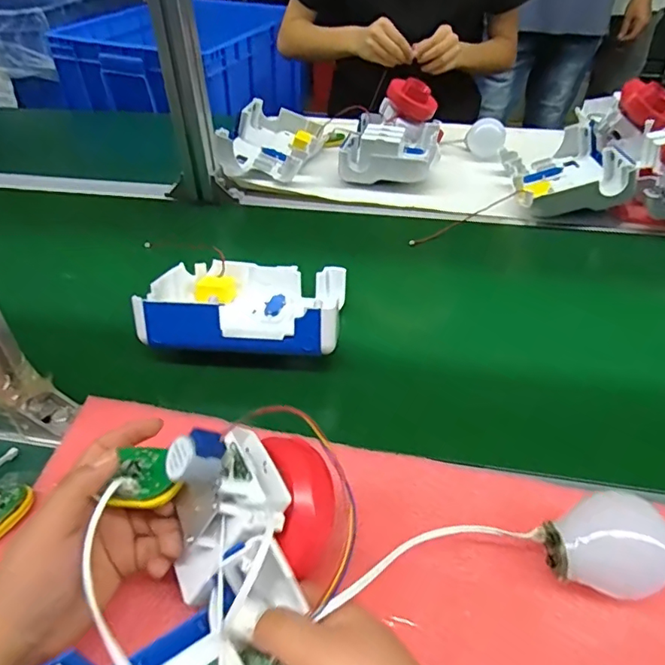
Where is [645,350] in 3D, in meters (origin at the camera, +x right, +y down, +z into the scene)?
(0.524, 0.031, 0.893)

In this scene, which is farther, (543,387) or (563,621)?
(543,387)

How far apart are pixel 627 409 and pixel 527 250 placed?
32.0 cm

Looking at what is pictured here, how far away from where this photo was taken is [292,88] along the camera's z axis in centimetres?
140.8

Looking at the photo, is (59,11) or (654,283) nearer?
(654,283)

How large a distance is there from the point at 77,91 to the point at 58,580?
3.664 ft

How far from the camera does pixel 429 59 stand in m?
0.963

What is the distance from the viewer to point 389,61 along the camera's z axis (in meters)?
0.987

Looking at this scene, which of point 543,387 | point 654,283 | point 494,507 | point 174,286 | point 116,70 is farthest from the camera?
point 116,70

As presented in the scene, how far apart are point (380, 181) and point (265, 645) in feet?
2.185

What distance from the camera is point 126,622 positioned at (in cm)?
33.9

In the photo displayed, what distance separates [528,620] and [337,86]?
5.140 feet

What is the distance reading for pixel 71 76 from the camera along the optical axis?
108.7 cm

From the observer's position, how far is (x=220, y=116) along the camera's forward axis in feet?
3.702

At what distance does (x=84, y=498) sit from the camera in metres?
0.274

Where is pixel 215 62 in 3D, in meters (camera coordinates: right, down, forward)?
(-0.232, -0.536, 1.057)

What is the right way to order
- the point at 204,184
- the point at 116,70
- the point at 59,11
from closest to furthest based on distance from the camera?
1. the point at 204,184
2. the point at 116,70
3. the point at 59,11

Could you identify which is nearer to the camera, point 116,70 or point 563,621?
point 563,621

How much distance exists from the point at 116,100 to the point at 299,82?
50.4 centimetres

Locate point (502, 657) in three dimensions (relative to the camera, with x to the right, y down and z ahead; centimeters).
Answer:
(9.7, 18.5, 30.4)

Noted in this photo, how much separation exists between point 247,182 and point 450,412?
56.5cm

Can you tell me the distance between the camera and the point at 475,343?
3.244 feet

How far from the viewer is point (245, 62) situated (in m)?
1.128
